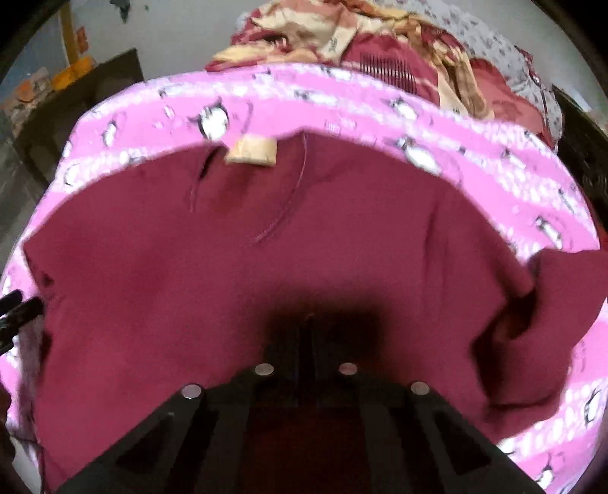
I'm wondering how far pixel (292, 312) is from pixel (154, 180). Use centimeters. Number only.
17.5

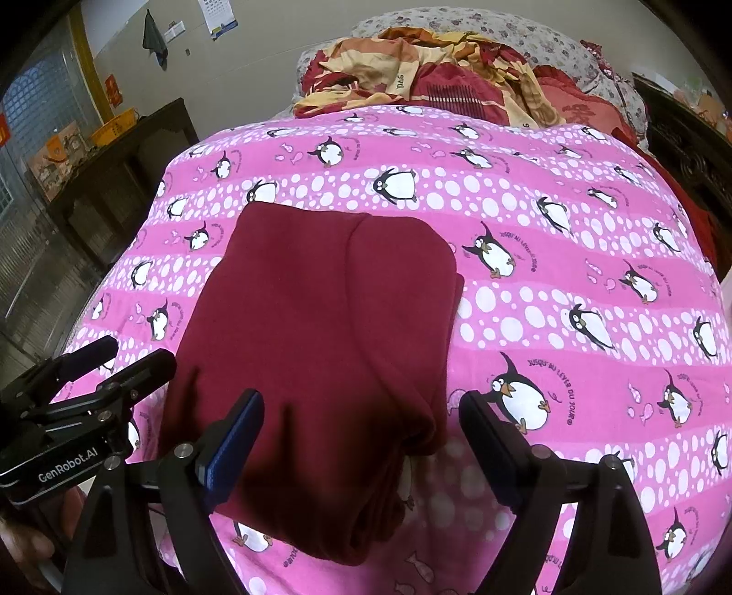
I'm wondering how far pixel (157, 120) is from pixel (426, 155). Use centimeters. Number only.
176.0

